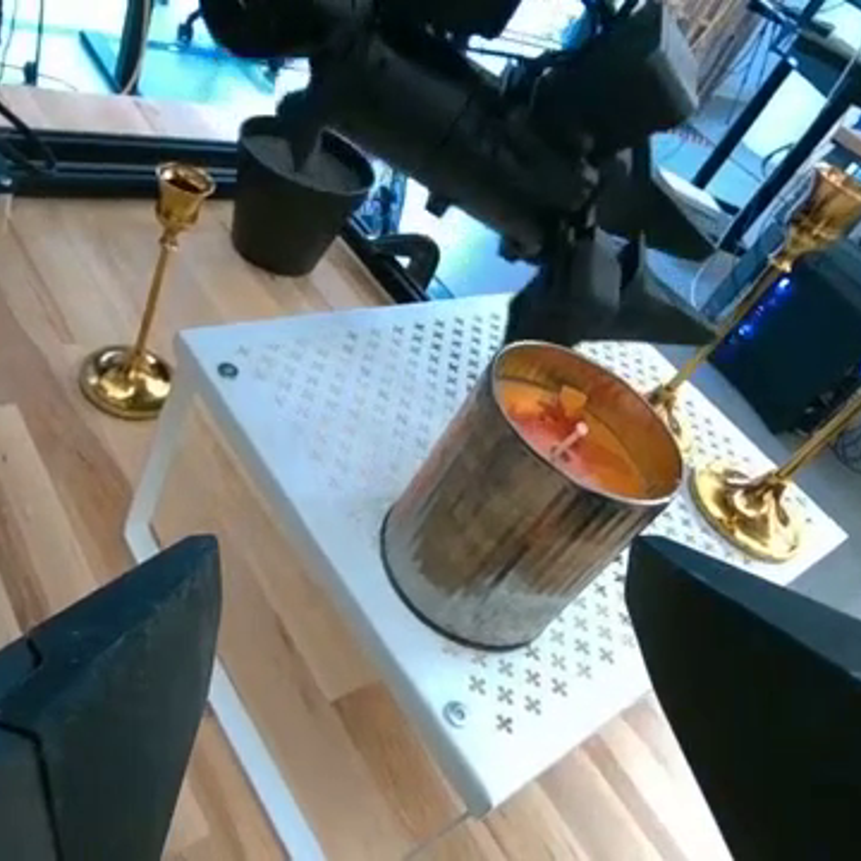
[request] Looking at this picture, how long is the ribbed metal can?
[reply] 11.4 centimetres
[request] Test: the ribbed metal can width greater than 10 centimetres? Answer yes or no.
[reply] no
